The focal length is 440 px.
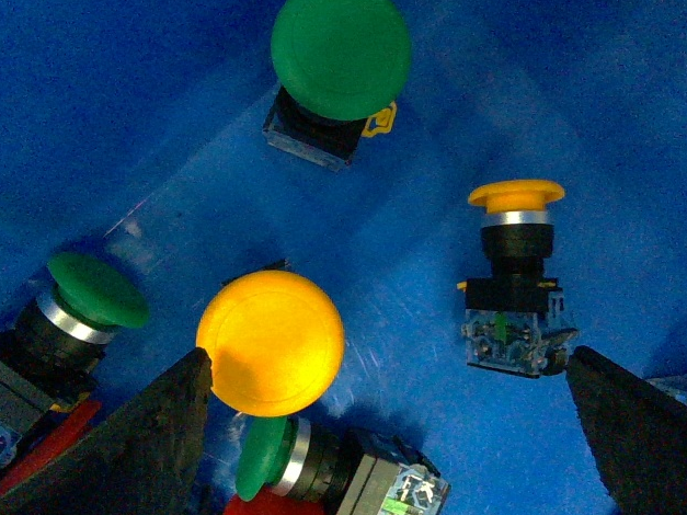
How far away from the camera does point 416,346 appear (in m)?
0.193

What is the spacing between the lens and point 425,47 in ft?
0.656

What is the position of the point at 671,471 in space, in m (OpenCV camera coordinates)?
(0.054, 0.035, 0.071)

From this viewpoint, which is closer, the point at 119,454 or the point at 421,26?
the point at 119,454

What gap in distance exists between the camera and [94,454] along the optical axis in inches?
2.60

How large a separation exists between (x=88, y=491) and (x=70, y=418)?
0.106 metres

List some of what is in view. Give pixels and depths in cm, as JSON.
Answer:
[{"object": "broad yellow-capped mushroom push-button", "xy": [270, 341], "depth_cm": 10.9}]

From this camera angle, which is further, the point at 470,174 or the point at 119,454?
the point at 470,174

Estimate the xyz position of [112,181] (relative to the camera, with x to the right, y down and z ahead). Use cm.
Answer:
(-9.0, -2.9, 16.9)

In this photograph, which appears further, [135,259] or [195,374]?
[135,259]

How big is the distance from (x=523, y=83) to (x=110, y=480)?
0.224 meters

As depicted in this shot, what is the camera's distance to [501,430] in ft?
0.656

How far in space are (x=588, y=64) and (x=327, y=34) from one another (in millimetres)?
168

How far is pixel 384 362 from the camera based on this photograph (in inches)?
7.47

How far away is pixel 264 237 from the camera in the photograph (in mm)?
182

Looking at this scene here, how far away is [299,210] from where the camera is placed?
7.31 inches

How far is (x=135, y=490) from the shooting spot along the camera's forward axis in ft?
0.232

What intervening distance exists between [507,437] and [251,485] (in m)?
0.121
